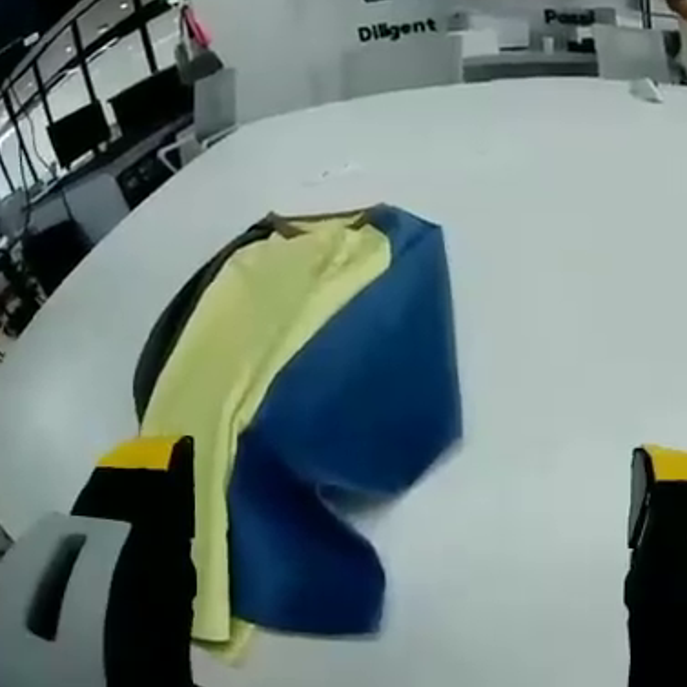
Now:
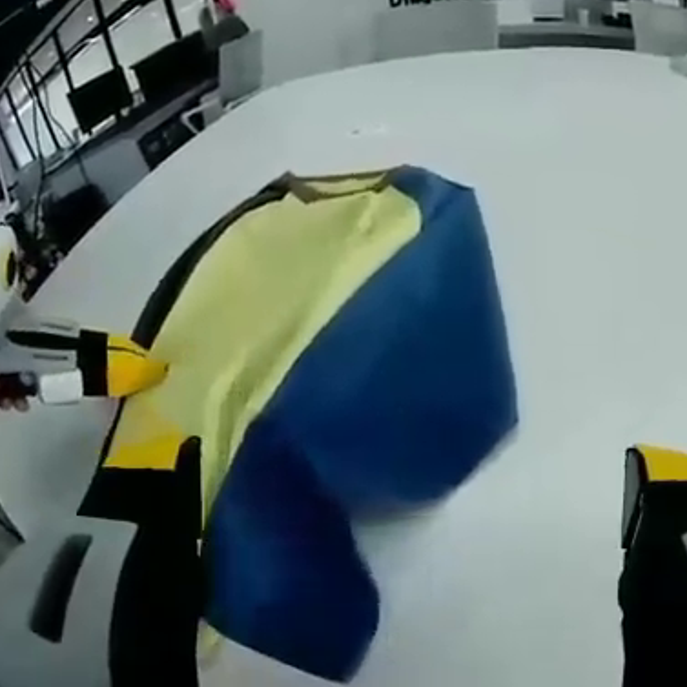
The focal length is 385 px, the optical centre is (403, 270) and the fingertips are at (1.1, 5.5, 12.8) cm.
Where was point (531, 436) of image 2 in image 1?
[488, 447]
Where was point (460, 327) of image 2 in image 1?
[418, 350]
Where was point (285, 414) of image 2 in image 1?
[270, 423]
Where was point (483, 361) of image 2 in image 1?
[440, 383]
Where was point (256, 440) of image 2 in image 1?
[246, 447]
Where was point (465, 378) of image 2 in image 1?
[423, 397]
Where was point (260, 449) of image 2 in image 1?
[251, 455]
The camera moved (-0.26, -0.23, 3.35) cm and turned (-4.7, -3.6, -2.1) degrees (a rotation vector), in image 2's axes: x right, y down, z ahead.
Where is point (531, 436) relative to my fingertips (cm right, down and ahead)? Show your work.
In image 1: (488, 447)
Lens distortion: large, but it has little effect on this depth
Corrected for the turn = (488, 447) rotated by (4.7, 3.6, 2.1) degrees = (505, 416)
Shift in x = 505 - 531 = -26 px
Pixels from centre = 505 - 403 = 102 px
Depth = (focal length * move right - pixels from centre * move ahead) / shift = (385 * (-0.26) - 102 * 3.35) / (-26) = (-100.1 - 341.7) / (-26) = -441.8 / (-26) = 17.0 cm
Right of the camera ~ 6.3 cm
Down from the camera ~ 8.2 cm
From the fingertips = (right, down, depth) - fingertips = (6.3, 8.2, 17.0) - (1.1, 5.5, 12.8) = (5.2, 2.7, 4.2) cm
Would the fingertips close on that exact spot? no
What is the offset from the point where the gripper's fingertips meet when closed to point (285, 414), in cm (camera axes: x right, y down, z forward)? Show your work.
In image 1: (270, 423)
Lens distortion: too large to triangulate
Depth by eye ~ 17.9 cm
Right of the camera ~ -6.0 cm
Down from the camera ~ 7.3 cm
From the fingertips = (right, down, depth) - fingertips = (-6.0, 7.3, 17.9) - (1.1, 5.5, 12.8) = (-7.1, 1.8, 5.1) cm
Would the fingertips close on that exact spot? no
